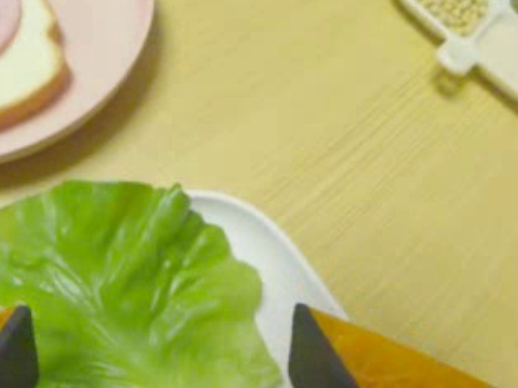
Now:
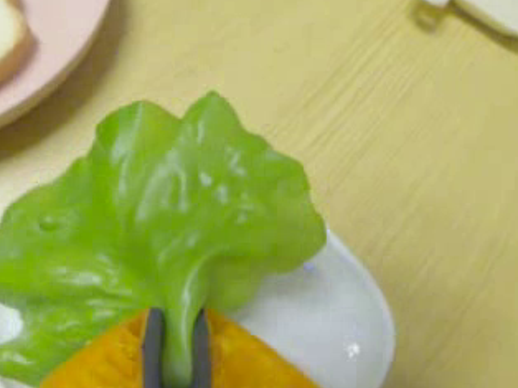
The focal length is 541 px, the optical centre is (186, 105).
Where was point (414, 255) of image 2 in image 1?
[400, 308]
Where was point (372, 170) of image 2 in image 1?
[371, 226]
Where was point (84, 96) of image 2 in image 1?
[110, 133]
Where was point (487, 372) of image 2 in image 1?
out of view
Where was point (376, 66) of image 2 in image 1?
[392, 125]
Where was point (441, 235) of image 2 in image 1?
[428, 292]
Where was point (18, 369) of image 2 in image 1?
hidden
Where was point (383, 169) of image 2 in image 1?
[383, 225]
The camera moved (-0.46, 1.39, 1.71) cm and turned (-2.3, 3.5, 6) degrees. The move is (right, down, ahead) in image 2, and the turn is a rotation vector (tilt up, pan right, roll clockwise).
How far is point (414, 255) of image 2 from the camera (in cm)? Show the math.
In image 1: (400, 308)
Lens distortion: too large to triangulate
Depth ~ 22.2 cm
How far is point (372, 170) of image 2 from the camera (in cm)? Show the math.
In image 1: (371, 226)
Lens distortion: too large to triangulate
Depth ~ 24.5 cm
